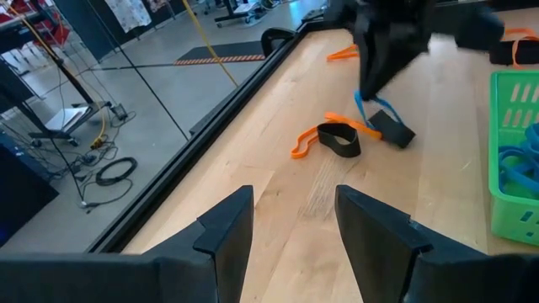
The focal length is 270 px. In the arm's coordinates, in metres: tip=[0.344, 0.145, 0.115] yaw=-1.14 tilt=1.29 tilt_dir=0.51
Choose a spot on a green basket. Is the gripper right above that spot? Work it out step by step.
Green basket: pixel (514, 83)
Where the gripper would land: below the image
Gap right in the image: about 0.192 m
Gap up in the image: about 0.150 m
Image right, in the arm's axes = (cos(yaw), sin(yaw)) = (cos(-1.14), sin(-1.14)) = (0.418, -0.909)
Image up, in the arm's axes = (-sin(yaw), cos(yaw)) = (0.909, 0.418)
Move = gap right * image right + gap up * image up = 0.192 * (0.418, -0.909) + 0.150 * (0.909, 0.418) = (0.217, -0.112) m
New position = tip + move = (0.344, 0.145) + (0.217, -0.112) = (0.561, 0.033) m
Length of the move = sqrt(0.217^2 + (-0.112)^2) = 0.244 m
Lined up (within 0.02 m)? 0.244 >= 0.02, so no
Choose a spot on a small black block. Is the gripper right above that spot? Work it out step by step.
Small black block: pixel (397, 135)
Where the gripper would land: below the image
Gap right in the image: about 0.093 m
Gap up in the image: about 0.150 m
Image right, in the arm's axes = (cos(yaw), sin(yaw)) = (cos(-1.14), sin(-1.14)) = (0.418, -0.909)
Image up, in the arm's axes = (-sin(yaw), cos(yaw)) = (0.909, 0.418)
Move = gap right * image right + gap up * image up = 0.093 * (0.418, -0.909) + 0.150 * (0.909, 0.418) = (0.175, -0.022) m
New position = tip + move = (0.344, 0.145) + (0.175, -0.022) = (0.519, 0.123) m
Length of the move = sqrt(0.175^2 + (-0.022)^2) = 0.176 m
Lined up (within 0.02 m)? 0.176 >= 0.02, so no
